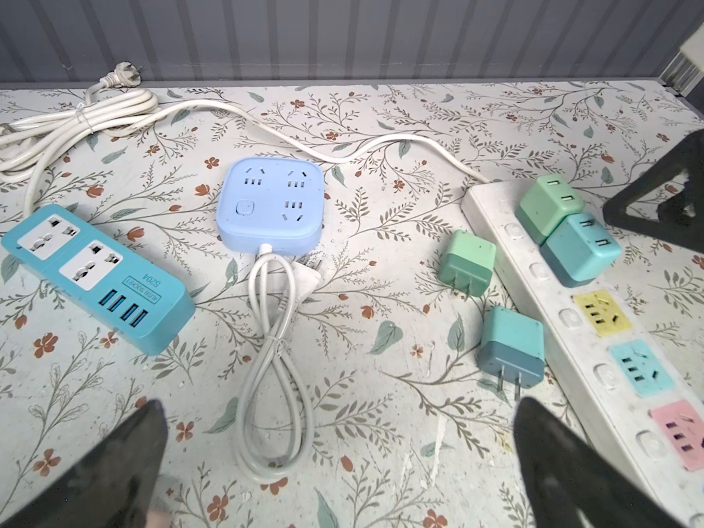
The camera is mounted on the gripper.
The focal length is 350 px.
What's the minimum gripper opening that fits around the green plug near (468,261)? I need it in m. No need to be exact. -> roughly 0.04 meters
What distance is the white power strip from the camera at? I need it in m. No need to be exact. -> roughly 0.23 meters
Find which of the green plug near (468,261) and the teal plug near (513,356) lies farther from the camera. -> the green plug
